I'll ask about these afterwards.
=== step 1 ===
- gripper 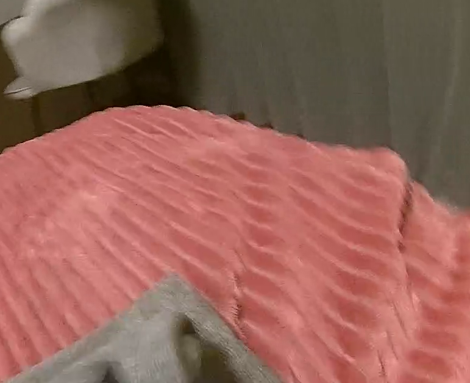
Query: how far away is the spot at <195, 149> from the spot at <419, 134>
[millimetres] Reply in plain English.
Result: The spot at <195, 149> lies at a distance from the spot at <419, 134> of about 804 millimeters.
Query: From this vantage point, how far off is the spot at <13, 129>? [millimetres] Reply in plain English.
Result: Seen from the camera, the spot at <13, 129> lies at a depth of 1372 millimeters.
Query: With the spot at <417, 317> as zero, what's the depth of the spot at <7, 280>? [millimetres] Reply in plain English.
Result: The extra depth of the spot at <7, 280> over the spot at <417, 317> is 79 millimeters.
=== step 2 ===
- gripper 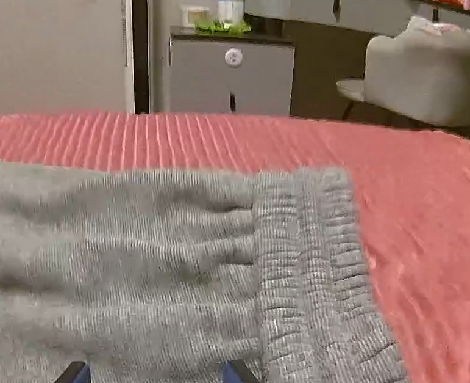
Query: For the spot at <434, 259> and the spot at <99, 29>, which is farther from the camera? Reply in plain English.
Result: Between the spot at <434, 259> and the spot at <99, 29>, the greater distance from the camera belongs to the spot at <99, 29>.
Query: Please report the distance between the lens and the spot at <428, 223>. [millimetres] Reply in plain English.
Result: The scene depth at the spot at <428, 223> is 411 millimeters.
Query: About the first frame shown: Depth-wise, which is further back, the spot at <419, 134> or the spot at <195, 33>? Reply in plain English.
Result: Out of the spot at <419, 134> and the spot at <195, 33>, the one further from the camera is the spot at <195, 33>.
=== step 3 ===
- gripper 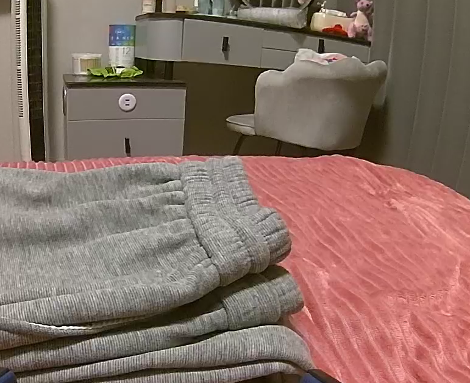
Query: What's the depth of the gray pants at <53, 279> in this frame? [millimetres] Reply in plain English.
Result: As far as I can tell, the gray pants at <53, 279> are 245 millimeters from the camera.
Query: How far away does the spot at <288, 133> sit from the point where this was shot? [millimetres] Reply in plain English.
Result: From the viewpoint of this photo, the spot at <288, 133> is 1563 millimeters away.
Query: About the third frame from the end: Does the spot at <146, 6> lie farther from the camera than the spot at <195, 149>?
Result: Yes
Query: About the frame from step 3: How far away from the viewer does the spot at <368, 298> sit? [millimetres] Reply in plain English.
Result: The spot at <368, 298> is at a depth of 344 millimeters.
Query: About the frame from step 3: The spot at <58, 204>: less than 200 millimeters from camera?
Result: No
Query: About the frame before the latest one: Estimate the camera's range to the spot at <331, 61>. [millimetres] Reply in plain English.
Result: The spot at <331, 61> is at a depth of 1598 millimeters.
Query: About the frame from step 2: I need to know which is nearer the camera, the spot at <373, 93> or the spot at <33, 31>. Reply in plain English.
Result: When the spot at <373, 93> and the spot at <33, 31> are compared by distance to the camera, the closer is the spot at <373, 93>.
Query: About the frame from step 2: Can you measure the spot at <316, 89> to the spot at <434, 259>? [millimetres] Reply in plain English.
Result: The spot at <434, 259> lies at a distance from the spot at <316, 89> of about 1361 millimeters.
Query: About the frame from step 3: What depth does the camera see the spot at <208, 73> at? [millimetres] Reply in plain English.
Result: The camera sees the spot at <208, 73> at a depth of 1663 millimeters.
